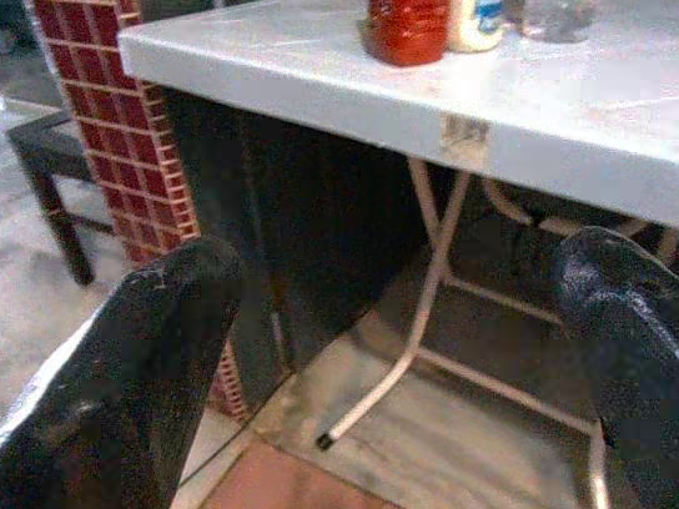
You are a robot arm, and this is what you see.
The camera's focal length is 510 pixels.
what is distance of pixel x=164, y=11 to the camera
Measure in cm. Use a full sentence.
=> From the viewpoint of this photo, pixel x=164, y=11 is 55.6 cm away.
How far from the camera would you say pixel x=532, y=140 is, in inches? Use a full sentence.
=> The camera is separated from pixel x=532, y=140 by 11.8 in.
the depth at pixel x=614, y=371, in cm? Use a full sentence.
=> The camera is separated from pixel x=614, y=371 by 7.5 cm.
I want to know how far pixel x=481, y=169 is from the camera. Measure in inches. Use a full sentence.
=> The camera is separated from pixel x=481, y=169 by 13.0 in.
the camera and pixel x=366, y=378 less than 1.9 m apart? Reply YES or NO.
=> YES
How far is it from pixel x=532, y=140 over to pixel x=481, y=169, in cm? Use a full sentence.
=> The direct distance between pixel x=532, y=140 and pixel x=481, y=169 works out to 4.1 cm.
